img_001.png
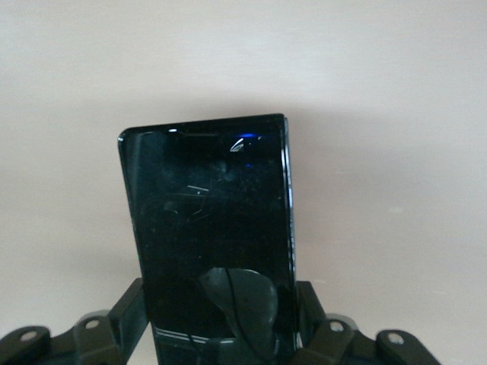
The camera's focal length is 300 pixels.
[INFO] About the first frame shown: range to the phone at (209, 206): 119 mm
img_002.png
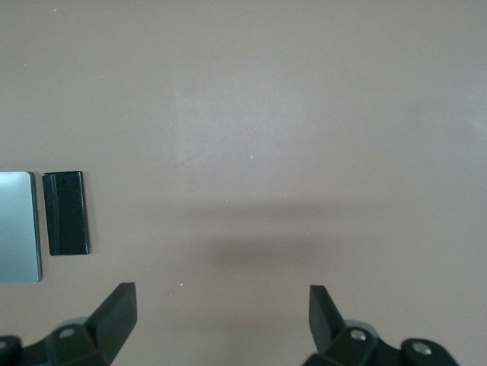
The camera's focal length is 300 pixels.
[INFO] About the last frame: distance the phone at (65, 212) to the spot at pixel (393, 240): 622 mm
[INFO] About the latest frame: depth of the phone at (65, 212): 551 mm
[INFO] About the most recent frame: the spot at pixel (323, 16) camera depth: 521 mm
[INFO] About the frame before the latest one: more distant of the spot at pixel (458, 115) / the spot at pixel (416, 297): the spot at pixel (416, 297)
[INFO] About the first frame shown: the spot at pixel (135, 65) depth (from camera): 231 mm
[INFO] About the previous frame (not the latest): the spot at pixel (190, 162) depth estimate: 115 mm
